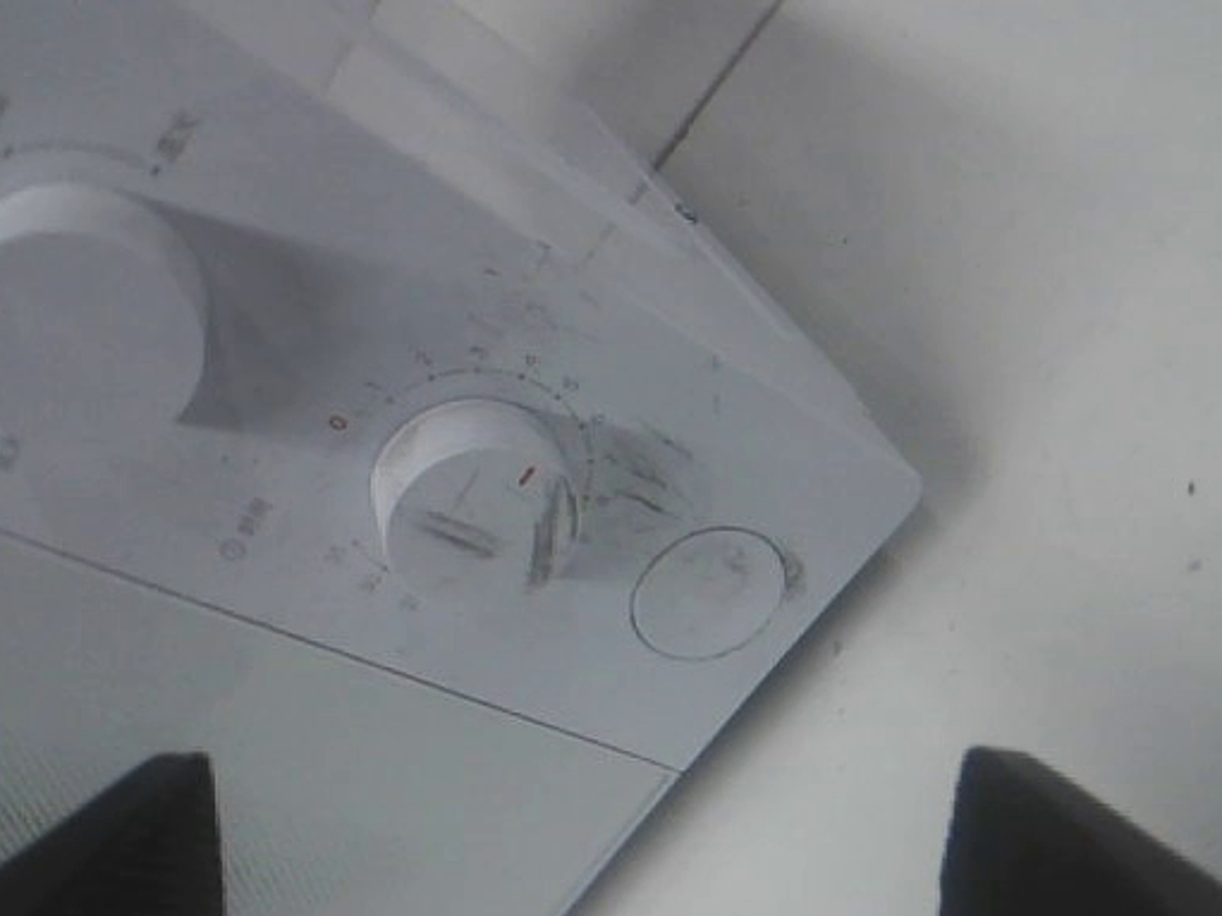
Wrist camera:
**Which direction word would mislead someone about where the round button at x=713, y=587 is relative to the timer knob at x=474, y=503, right or left?**
left

**The timer knob is not as close as the round button at x=713, y=587 to which side edge of the photo, left or right?**
right

